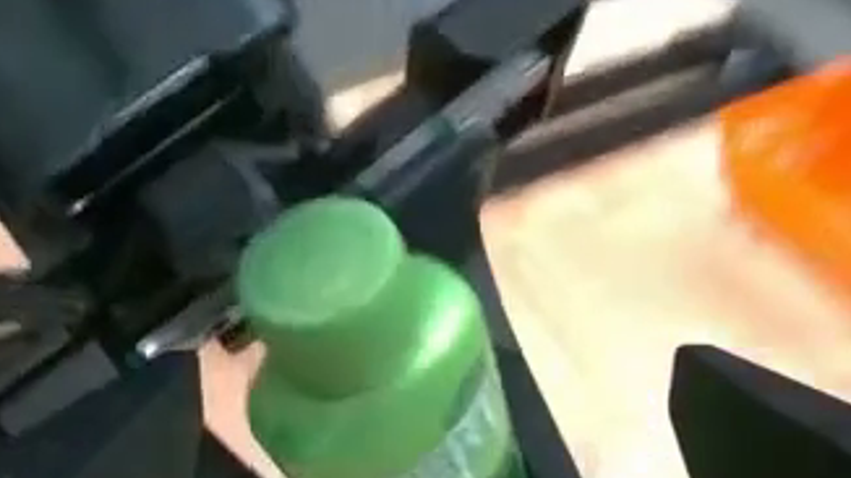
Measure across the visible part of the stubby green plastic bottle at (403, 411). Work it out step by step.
True span ≈ 3.5 cm
Endpoints: (266, 450), (500, 385)
Span in pixels = √((500 - 266)² + (450 - 385)²) = 243 px
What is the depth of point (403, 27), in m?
2.49
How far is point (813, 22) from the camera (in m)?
2.17
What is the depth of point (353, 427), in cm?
11.2
